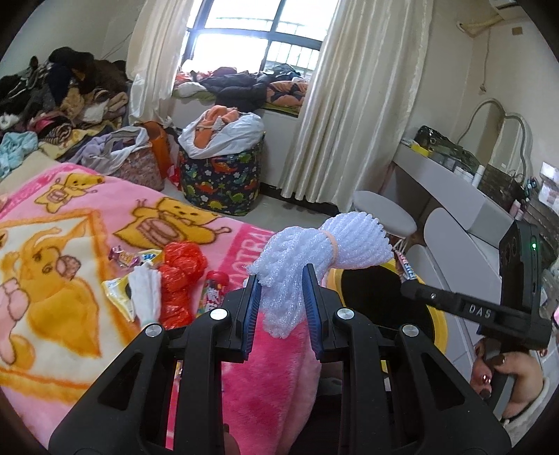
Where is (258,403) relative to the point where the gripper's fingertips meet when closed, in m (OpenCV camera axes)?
(-0.022, 0.157, 0.038)

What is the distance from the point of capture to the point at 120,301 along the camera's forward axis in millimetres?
201

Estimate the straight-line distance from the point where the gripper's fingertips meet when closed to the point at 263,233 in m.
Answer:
0.303

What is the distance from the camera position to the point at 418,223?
4.464 ft

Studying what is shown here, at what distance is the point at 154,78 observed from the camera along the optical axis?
1118mm

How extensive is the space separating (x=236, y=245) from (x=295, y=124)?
1.201 m

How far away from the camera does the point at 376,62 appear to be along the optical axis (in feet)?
3.163

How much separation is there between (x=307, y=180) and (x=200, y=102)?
102.1cm

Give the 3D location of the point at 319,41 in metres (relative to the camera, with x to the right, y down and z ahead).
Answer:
(0.395, -1.791, 1.549)

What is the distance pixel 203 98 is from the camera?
1372mm

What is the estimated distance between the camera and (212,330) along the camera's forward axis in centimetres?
6.7

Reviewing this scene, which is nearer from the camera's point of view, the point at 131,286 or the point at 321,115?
the point at 131,286

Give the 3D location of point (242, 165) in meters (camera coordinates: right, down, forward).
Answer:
(-0.205, -0.314, 1.142)

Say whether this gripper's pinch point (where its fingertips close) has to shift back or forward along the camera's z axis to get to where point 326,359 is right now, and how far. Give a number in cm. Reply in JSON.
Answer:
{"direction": "back", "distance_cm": 6.5}

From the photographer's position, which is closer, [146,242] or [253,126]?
[146,242]

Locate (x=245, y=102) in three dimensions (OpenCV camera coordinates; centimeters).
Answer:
(-22.7, -80.7, 127.2)

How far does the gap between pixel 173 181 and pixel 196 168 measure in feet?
1.571

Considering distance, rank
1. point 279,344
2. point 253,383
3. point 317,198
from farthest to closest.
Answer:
point 317,198
point 279,344
point 253,383

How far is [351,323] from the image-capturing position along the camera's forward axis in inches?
2.73

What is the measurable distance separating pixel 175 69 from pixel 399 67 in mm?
1557

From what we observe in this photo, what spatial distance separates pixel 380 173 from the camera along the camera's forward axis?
1318 mm

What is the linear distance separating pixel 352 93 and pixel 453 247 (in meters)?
1.023

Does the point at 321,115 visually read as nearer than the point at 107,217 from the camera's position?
No

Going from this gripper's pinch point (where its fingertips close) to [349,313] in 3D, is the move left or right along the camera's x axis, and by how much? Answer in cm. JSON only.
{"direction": "right", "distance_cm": 2.7}

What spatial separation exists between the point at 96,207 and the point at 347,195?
141.4 centimetres

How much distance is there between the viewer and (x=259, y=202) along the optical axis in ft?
5.095

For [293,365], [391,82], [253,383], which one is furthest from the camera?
[391,82]
